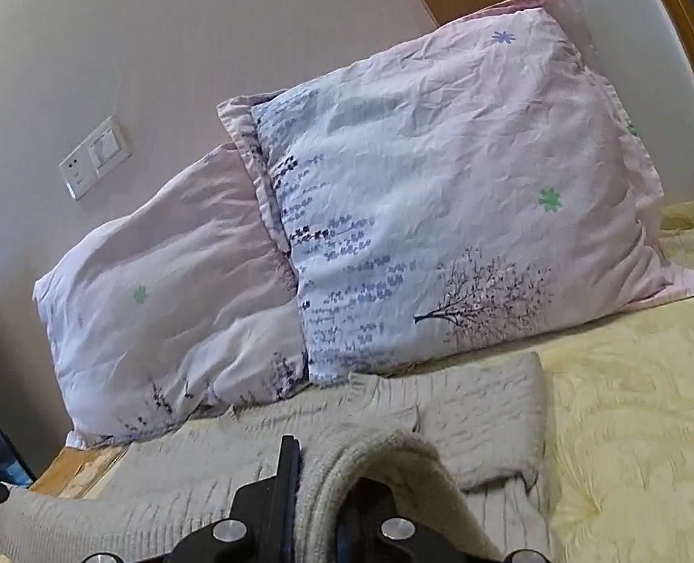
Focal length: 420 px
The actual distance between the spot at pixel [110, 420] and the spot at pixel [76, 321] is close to 171 millimetres.
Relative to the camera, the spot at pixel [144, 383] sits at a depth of 548 millimetres.
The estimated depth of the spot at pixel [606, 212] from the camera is 352 millimetres.
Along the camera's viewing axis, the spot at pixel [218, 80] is 557 millimetres out.
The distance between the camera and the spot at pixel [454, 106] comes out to 400 millimetres.
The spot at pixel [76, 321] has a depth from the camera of 555 millimetres.
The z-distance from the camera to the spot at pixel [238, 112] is 546 millimetres.
